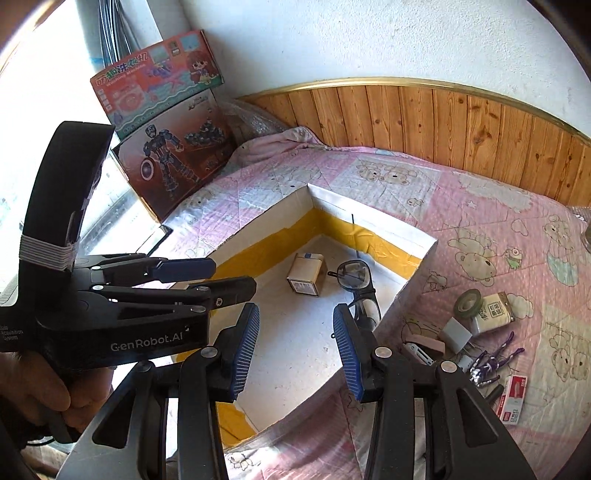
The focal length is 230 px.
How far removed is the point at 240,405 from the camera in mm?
259

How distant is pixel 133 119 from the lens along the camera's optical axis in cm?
51.1

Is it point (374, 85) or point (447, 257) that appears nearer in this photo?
point (447, 257)

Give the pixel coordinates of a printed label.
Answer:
(497, 312)

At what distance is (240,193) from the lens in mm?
650

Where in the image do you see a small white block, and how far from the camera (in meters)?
(457, 334), 0.226 meters

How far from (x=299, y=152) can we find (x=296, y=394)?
69.1 cm

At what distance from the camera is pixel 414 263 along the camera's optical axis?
0.264 meters

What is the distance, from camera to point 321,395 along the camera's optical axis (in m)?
0.182

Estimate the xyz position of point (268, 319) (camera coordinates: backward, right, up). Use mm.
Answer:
(-347, -42, -110)

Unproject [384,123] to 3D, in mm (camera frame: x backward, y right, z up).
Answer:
(-530, 250, 354)

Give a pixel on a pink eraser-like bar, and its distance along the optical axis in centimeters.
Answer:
[429, 345], 23.1 centimeters

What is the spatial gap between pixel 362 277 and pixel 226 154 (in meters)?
0.755

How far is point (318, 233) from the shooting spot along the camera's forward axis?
16.68 inches

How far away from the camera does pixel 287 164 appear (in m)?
0.688

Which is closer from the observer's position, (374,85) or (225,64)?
(374,85)

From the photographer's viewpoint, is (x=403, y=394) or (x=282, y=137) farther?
(x=282, y=137)

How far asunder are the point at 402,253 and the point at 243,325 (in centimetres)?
24.2

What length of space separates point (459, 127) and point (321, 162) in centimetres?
41.6

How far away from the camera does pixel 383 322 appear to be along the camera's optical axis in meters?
0.193
